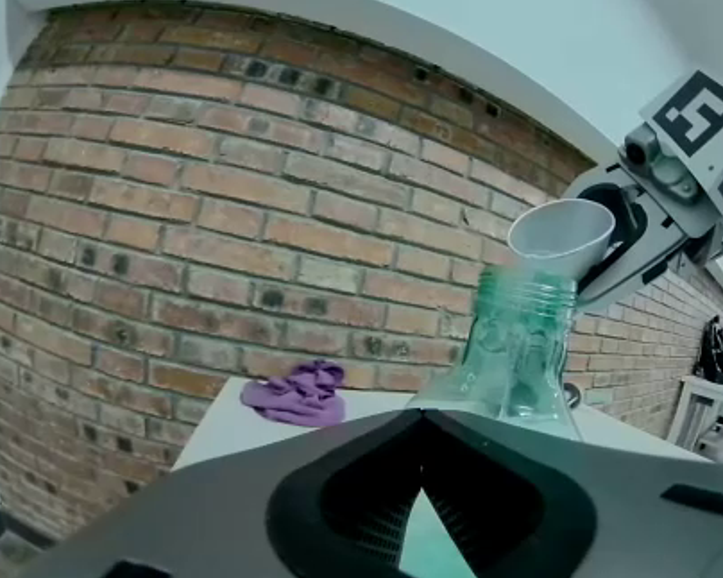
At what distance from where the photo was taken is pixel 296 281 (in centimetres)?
47.3

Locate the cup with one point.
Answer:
(559,238)

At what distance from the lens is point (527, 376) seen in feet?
0.405

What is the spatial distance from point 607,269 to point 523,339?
0.304 ft

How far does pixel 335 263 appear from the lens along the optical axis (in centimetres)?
48.1

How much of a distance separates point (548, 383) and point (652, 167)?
0.171m

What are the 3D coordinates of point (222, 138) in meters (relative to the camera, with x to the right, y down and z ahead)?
(-0.254, -0.260, 0.435)

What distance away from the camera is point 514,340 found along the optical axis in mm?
129

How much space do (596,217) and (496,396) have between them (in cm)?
15.2

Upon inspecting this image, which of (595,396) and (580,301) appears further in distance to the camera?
(595,396)

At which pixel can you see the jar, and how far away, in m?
(521,349), 0.126 m

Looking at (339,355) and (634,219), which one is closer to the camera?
(634,219)

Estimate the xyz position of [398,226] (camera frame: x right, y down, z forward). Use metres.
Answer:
(0.067, -0.118, 0.497)

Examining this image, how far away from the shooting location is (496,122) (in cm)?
52.1

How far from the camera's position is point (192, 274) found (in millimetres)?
443

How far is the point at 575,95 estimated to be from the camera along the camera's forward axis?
40.7cm

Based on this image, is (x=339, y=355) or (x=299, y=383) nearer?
(x=299, y=383)

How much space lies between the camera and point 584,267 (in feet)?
0.472

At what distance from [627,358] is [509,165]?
2.771 feet
